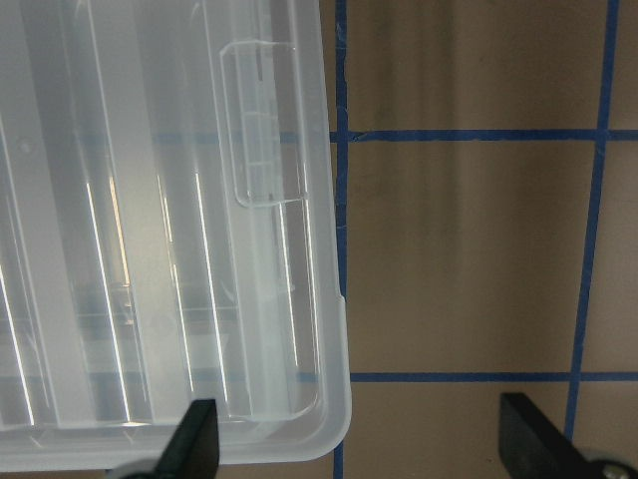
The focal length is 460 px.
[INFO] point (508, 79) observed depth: 16.2 inches
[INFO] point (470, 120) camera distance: 16.5 inches
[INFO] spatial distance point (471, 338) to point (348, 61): 11.4 inches
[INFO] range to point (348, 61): 16.2 inches
